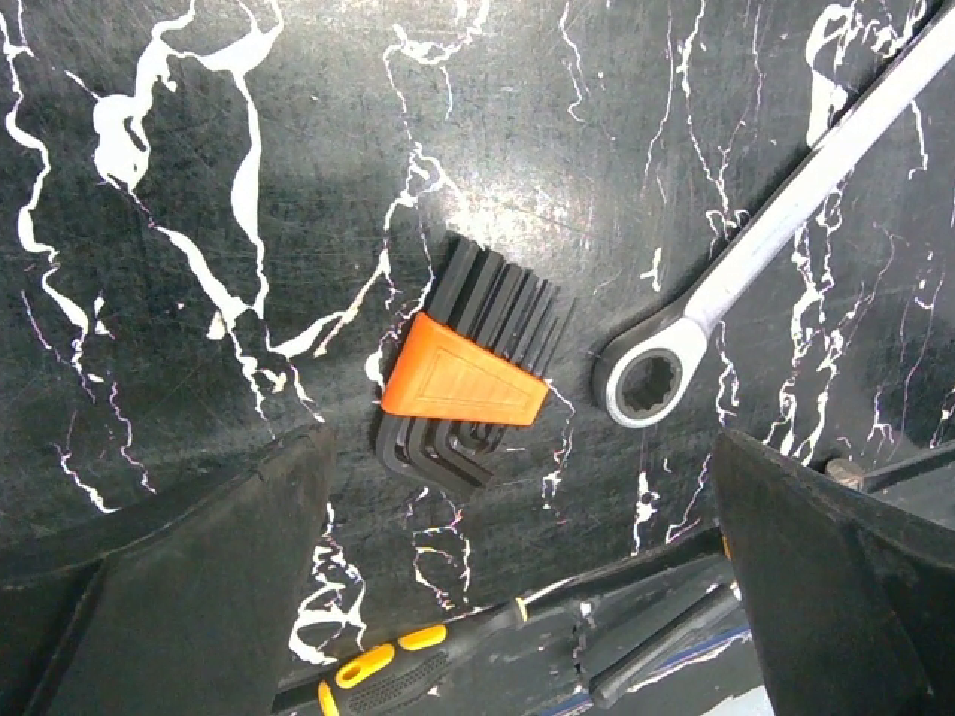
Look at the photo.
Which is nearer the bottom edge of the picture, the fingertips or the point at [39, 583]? the point at [39, 583]
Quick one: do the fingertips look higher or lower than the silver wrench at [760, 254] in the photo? lower
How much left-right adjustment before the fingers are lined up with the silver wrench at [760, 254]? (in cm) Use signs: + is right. 8.6
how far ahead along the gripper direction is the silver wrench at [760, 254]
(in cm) 10.0
